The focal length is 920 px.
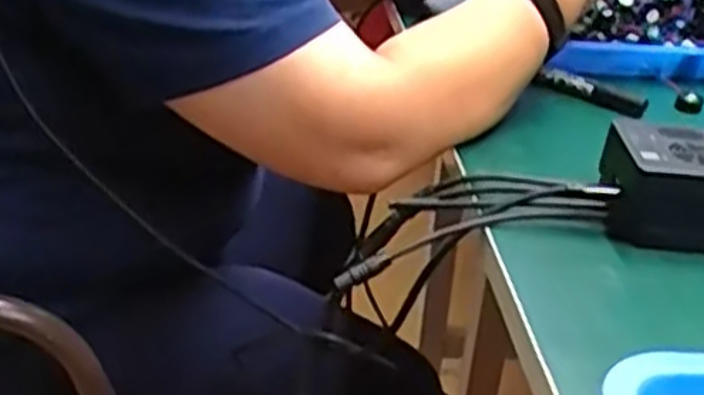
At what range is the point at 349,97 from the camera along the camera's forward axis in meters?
0.58

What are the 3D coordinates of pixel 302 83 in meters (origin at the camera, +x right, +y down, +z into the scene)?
(-0.031, -0.071, 0.571)

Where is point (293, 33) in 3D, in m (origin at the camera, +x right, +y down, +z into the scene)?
(-0.037, -0.103, 0.580)

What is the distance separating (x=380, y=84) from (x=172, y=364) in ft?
1.30

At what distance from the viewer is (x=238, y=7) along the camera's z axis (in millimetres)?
570

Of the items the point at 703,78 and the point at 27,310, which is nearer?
the point at 27,310

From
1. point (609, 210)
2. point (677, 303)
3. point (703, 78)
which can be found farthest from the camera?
point (703, 78)

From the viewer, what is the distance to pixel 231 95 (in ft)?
1.91

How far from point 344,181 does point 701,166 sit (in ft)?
0.75

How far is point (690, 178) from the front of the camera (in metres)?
0.50

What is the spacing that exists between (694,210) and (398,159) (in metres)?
0.18

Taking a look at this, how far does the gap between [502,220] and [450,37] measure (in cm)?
15.4

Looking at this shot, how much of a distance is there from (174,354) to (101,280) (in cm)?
11.0

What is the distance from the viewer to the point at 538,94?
2.391ft

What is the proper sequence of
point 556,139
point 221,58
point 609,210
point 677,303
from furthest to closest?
point 556,139 → point 221,58 → point 609,210 → point 677,303

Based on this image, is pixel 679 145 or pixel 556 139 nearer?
pixel 679 145

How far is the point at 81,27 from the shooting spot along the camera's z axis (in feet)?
2.03

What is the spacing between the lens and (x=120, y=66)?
657mm

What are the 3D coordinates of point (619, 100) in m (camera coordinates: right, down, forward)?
(0.207, -0.075, 0.706)

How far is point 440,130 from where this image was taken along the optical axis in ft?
1.98

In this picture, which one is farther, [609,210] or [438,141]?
[438,141]

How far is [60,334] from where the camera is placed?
27.11 inches

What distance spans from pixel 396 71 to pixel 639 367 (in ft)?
0.93
